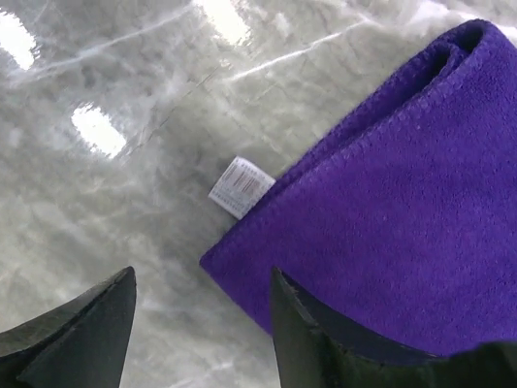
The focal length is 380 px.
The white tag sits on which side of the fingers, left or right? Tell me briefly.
Should be right.
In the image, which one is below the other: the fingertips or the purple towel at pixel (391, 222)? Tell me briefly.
The fingertips appear below the purple towel at pixel (391, 222) in the image.
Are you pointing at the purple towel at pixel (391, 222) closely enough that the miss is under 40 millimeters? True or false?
False
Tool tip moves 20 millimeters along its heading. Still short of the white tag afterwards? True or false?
True
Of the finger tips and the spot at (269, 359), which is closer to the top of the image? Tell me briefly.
The finger tips are closer to the top edge than the spot at (269, 359).
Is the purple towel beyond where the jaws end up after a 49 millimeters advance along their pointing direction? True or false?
False
